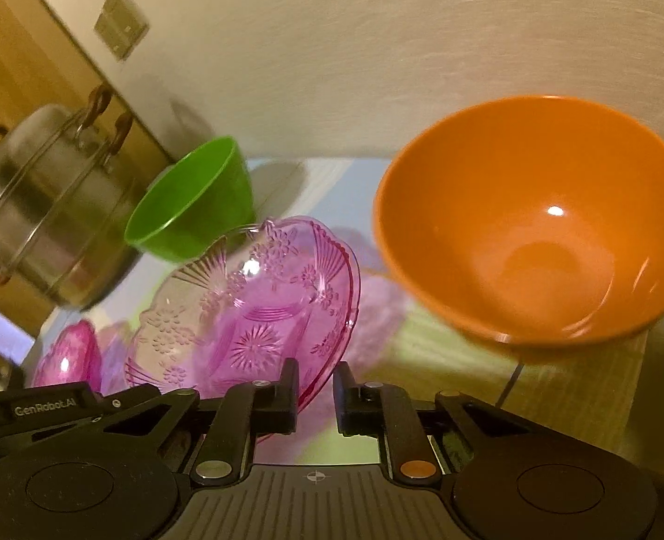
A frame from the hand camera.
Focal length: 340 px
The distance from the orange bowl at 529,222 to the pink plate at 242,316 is 183 millimeters.
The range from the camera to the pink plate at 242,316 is 210 millimeters.
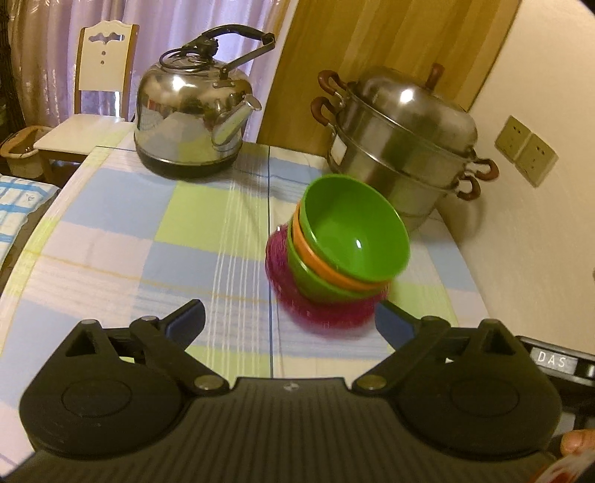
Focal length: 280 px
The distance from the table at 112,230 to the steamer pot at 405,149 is 472 millimeters.
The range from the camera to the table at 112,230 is 356 millimeters.
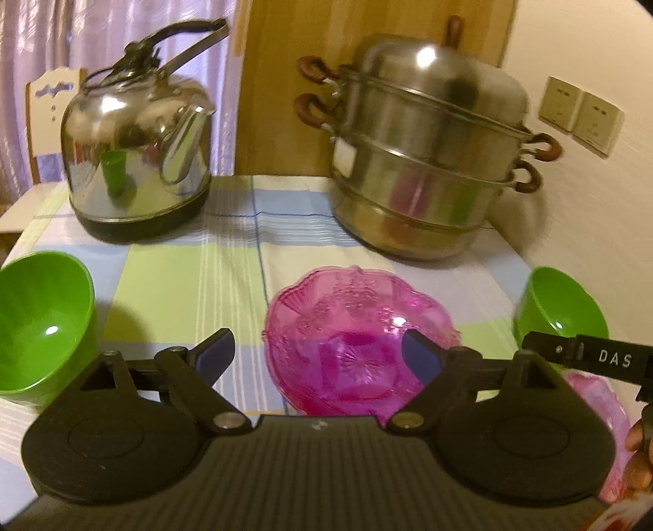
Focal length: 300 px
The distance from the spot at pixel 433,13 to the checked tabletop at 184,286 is 591 millimeters.
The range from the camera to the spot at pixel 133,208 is 316 millimeters.
